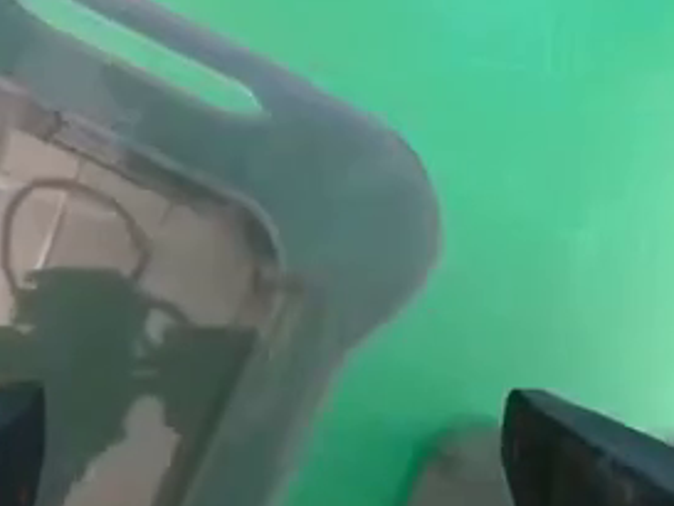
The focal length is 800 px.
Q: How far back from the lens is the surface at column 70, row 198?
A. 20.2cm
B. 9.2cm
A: A.
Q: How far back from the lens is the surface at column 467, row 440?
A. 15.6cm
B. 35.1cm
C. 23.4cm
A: C.
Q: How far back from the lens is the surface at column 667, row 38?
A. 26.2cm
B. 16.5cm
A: A.
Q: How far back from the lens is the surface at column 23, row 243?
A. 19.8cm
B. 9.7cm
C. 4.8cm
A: A.
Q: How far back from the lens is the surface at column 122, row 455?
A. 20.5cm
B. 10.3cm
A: A.
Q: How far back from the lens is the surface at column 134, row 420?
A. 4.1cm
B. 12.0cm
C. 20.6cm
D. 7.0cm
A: C.
